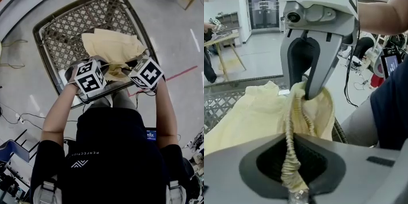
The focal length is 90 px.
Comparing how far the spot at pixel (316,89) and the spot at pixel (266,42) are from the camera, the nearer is the spot at pixel (316,89).
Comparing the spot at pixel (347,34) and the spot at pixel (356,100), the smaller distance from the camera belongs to the spot at pixel (347,34).
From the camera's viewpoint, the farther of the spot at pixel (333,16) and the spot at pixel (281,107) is the spot at pixel (281,107).
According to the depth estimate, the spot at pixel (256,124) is 0.165 meters from the camera.
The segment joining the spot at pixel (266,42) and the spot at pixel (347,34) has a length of 3.644 meters.
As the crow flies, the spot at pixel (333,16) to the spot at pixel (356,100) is 1.635 meters.
